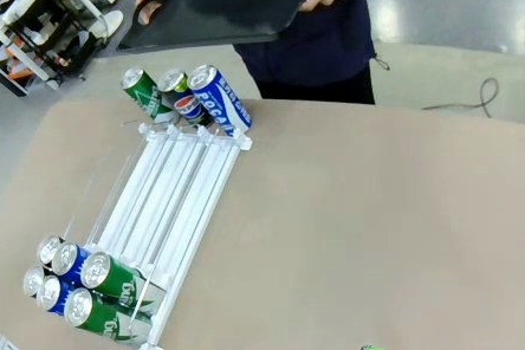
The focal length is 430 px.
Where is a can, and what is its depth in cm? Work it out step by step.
Position in the image: (218, 97)
Edge pixels: (207, 109), (232, 91)
Size in pixels = sqrt((232 - 207)**2 + (109 - 91)**2) = 31 px
Real size ~ 4.9 cm
Distance = focal length * real size / size in pixels = 430 * 4.9 / 31 = 68.0 cm
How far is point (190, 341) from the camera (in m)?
0.595
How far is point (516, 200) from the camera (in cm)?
47.8
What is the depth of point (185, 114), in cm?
72.6
